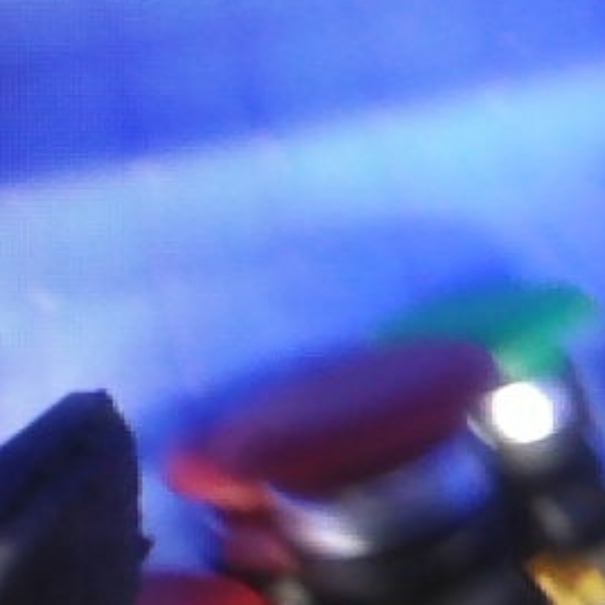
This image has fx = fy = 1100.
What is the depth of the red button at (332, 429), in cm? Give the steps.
Real size ≈ 4.1 cm
Endpoints: (241, 473), (489, 354)
Size in the image = √((489 − 241)² + (473 − 354)²) = 275 px
Distance from the camera = focal length × real size ÷ size in the image = 1100 × 4.1 ÷ 275 = 16.4 cm
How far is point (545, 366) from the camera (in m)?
0.17
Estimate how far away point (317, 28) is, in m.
0.20
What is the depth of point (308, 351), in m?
0.20
